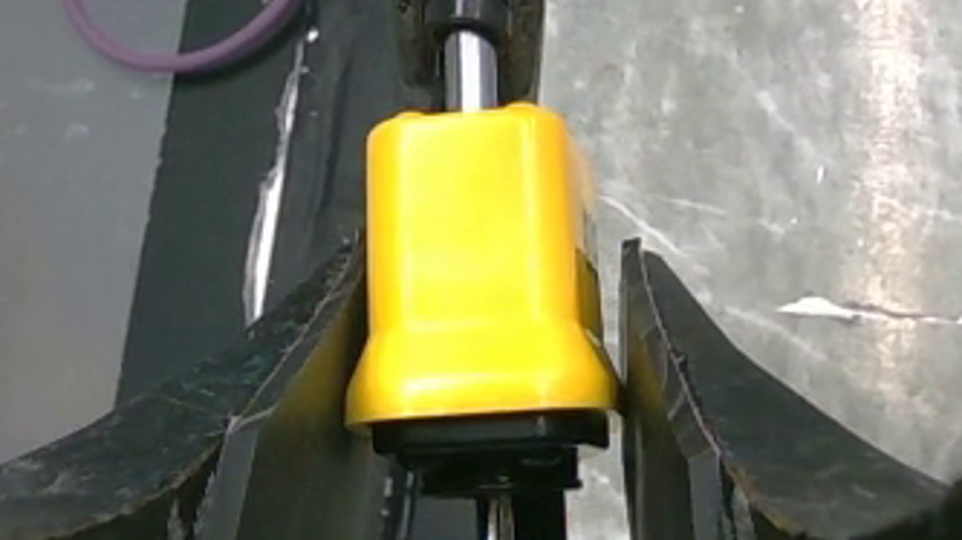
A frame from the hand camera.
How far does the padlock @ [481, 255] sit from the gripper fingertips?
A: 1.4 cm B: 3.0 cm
B

